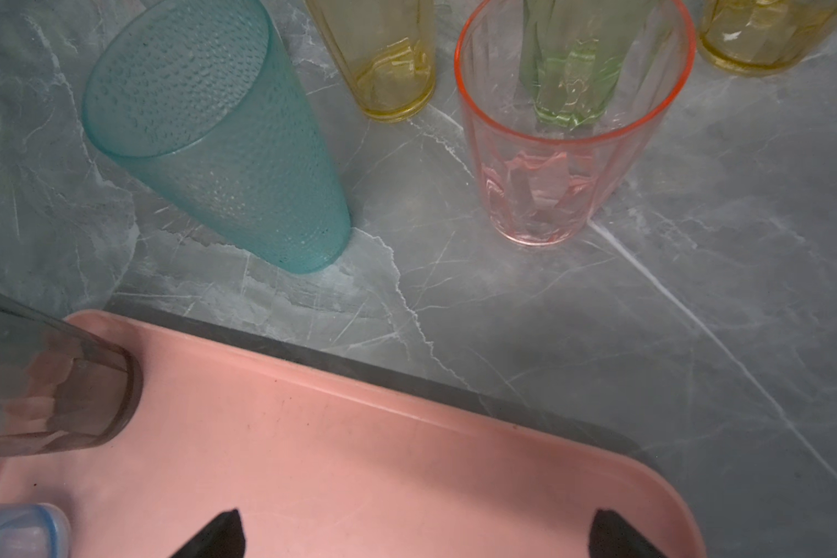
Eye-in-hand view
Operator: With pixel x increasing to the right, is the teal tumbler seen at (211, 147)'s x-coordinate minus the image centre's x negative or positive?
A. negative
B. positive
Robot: A.
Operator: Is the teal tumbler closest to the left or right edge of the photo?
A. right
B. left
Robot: B.
